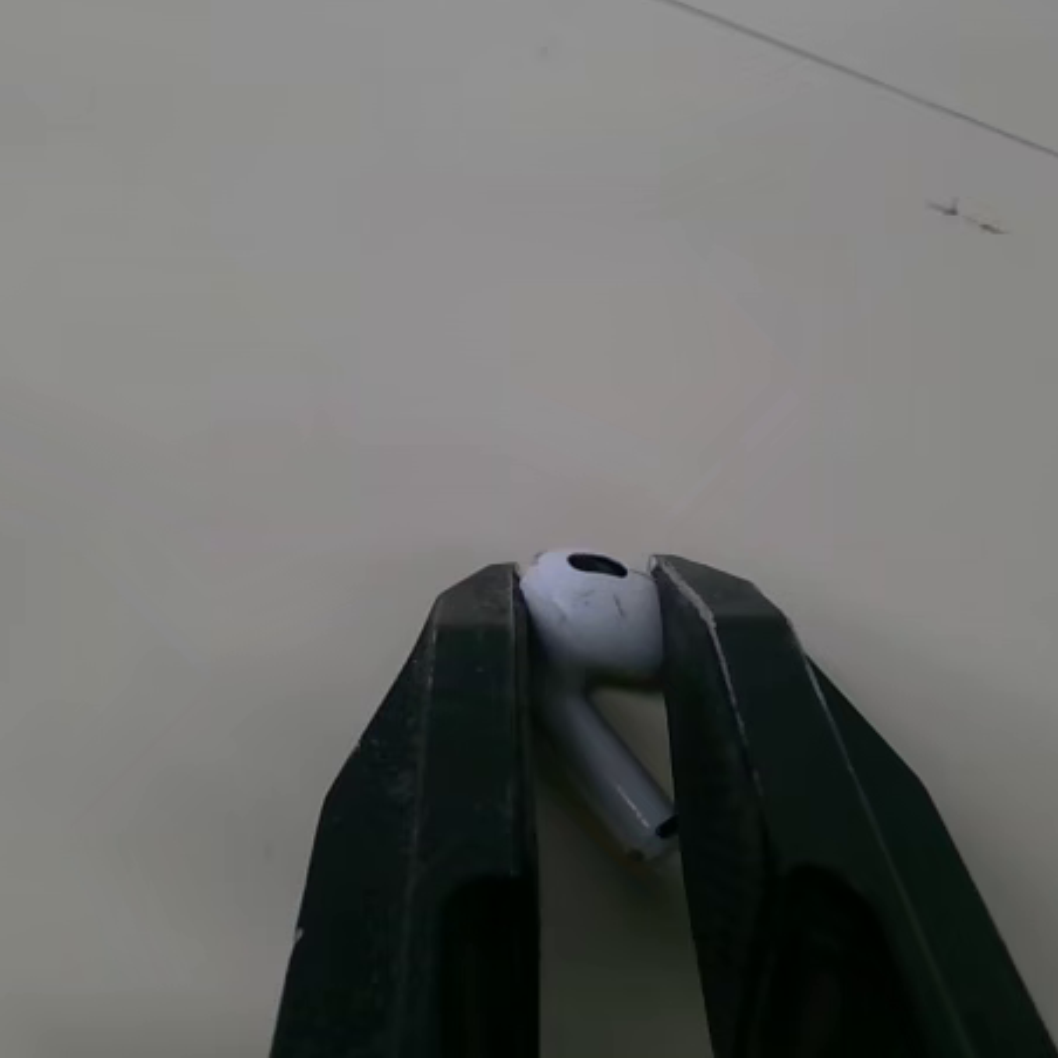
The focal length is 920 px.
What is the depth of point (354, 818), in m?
0.06
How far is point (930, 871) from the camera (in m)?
0.06
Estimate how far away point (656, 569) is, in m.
0.10
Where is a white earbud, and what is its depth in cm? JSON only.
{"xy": [595, 626], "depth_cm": 9.0}
